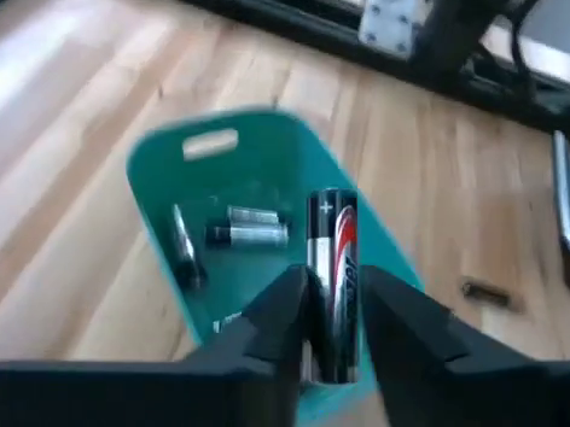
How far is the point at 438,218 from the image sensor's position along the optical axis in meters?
0.29

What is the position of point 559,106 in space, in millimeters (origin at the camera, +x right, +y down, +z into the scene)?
(264, -103, 361)

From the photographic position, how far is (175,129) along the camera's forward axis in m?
0.21

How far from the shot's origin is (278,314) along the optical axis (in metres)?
0.07

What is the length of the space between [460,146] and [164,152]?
0.842 feet

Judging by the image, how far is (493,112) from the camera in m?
0.38

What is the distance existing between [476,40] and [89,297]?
35.7 cm

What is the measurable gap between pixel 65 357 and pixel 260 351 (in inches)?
6.77

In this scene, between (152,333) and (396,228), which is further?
(396,228)

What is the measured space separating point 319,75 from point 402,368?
1.065 ft

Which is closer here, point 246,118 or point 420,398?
point 420,398

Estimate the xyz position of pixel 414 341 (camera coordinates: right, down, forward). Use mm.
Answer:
(22, 22, 66)

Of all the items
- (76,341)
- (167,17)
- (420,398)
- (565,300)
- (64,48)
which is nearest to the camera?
(420,398)

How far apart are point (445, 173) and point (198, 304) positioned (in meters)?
0.22

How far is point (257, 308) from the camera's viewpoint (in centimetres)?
7.7

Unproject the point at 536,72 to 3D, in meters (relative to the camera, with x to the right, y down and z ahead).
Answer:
(0.272, -0.152, 0.408)

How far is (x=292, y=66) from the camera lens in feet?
1.17

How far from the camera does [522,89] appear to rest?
14.62 inches

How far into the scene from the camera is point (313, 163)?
0.766ft

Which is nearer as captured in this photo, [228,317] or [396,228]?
[228,317]

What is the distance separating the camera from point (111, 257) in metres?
0.22

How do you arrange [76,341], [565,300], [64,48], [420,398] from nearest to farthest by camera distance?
1. [420,398]
2. [76,341]
3. [565,300]
4. [64,48]

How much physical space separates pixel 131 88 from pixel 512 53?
0.34 m
